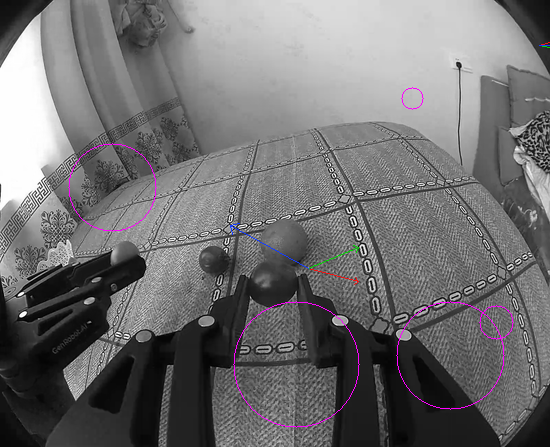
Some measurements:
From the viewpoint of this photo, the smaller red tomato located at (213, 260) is 17.6 centimetres away.
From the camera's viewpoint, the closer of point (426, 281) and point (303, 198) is point (426, 281).
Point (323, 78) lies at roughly 77.5 centimetres from the camera.
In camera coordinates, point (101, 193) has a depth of 50.7 centimetres.
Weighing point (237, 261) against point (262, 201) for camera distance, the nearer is point (237, 261).
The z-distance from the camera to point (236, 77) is 80.4 centimetres.
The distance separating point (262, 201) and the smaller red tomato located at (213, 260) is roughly 9.9 centimetres.
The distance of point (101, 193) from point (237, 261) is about 61.9 centimetres.
